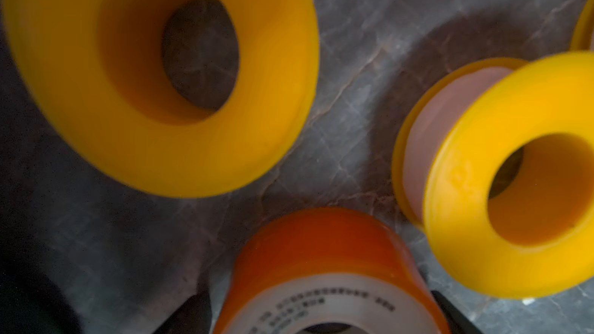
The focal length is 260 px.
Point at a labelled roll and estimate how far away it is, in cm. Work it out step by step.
Pixel: (353, 288)
Endpoints: (226, 298), (432, 298)
Span in the image = 432 - 226 = 206 px
True span ≈ 5.3 cm
Distance = focal length · true span / span in the image = 260 · 5.3 / 206 = 6.7 cm
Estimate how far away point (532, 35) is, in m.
0.072
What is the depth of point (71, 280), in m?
0.092
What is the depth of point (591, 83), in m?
0.053
